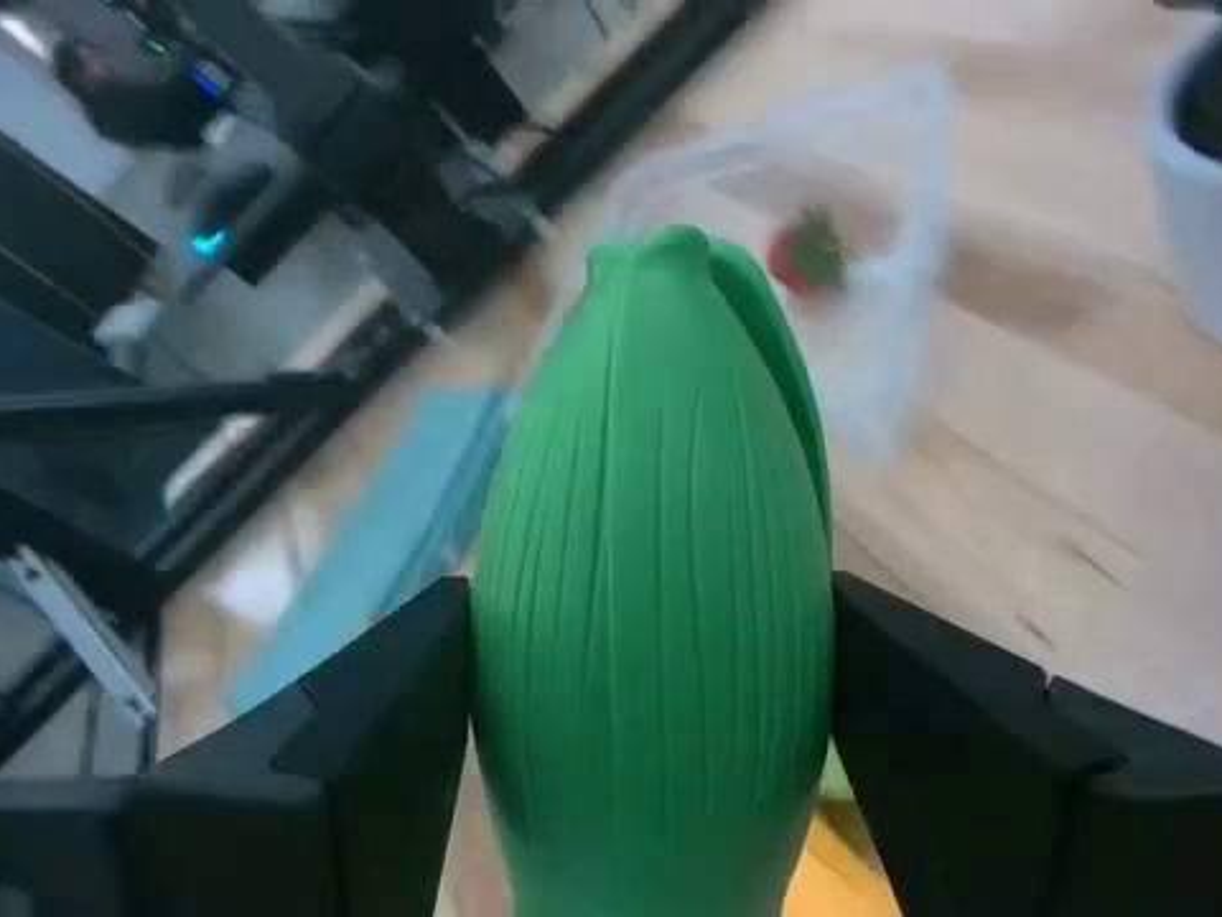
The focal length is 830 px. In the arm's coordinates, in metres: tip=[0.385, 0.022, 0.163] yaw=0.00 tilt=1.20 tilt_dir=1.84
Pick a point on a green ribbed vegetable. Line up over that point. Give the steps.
Green ribbed vegetable: at (650, 584)
Spot straight below the gripper: (647, 603)
Error right in the image: about 0.012 m
Error up in the image: about -0.013 m (measured parallel to the ground, though from here the point appears above the landing spot)
Image right, in the arm's axes = (cos(yaw), sin(yaw)) = (cos(0.00), sin(0.00)) = (1.000, 0.000)
Image up, in the arm's axes = (-sin(yaw), cos(yaw)) = (0.000, 1.000)
Move = error right * image right + error up * image up = 0.012 * (1.000, 0.000) + (-0.013) * (0.000, 1.000) = (0.012, -0.013) m
Target = tip + move = (0.385, 0.022) + (0.012, -0.013) = (0.397, 0.009) m
Length of the move = sqrt(0.012^2 + (-0.013)^2) = 0.018 m
Lined up already (within 0.02 m)? 0.018 < 0.02, so yes
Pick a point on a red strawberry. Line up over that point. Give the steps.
Red strawberry: at (808, 253)
Spot straight below the gripper: (647, 603)
Error right in the image: about 0.015 m
Error up in the image: about 0.258 m
Image right, in the arm's axes = (cos(yaw), sin(yaw)) = (cos(0.00), sin(0.00)) = (1.000, 0.000)
Image up, in the arm's axes = (-sin(yaw), cos(yaw)) = (0.000, 1.000)
Move = error right * image right + error up * image up = 0.015 * (1.000, 0.000) + 0.258 * (0.000, 1.000) = (0.015, 0.258) m
Target = tip + move = (0.385, 0.022) + (0.015, 0.258) = (0.400, 0.280) m
Length of the move = sqrt(0.015^2 + 0.258^2) = 0.258 m
Lined up already (within 0.02 m)? 0.258 >= 0.02, so no
